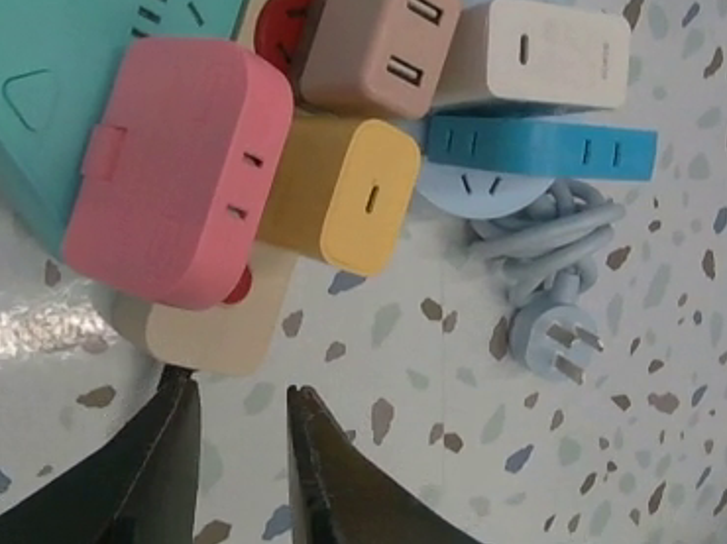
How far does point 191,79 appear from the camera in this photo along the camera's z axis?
17.9 centimetres

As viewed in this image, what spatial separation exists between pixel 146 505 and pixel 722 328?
0.454 metres

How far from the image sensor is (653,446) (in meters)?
0.455

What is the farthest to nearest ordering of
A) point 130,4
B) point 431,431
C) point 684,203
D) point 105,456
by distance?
1. point 684,203
2. point 431,431
3. point 130,4
4. point 105,456

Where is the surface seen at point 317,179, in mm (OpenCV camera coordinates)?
(-13, -26, 212)

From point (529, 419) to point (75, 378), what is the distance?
0.749 feet

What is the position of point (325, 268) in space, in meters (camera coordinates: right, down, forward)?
(-0.016, -0.002, 0.300)

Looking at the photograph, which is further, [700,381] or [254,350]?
[700,381]

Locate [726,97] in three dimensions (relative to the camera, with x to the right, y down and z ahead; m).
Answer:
(0.196, -0.095, 0.435)

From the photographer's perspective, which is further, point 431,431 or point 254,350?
point 431,431

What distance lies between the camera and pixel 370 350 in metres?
0.321

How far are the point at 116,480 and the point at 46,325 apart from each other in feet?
0.541

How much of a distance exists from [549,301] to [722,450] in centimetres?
22.3

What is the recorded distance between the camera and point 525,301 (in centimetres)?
35.6

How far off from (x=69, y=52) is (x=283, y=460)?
0.179m

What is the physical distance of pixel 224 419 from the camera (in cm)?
28.5

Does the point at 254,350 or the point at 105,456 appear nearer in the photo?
the point at 105,456

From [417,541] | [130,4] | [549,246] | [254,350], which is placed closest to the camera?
[417,541]

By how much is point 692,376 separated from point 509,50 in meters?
0.311

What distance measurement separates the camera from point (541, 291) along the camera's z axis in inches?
14.17

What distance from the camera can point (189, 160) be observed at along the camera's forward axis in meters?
0.175

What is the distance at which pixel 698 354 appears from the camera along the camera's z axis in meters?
0.465

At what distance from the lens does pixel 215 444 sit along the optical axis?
0.285 metres
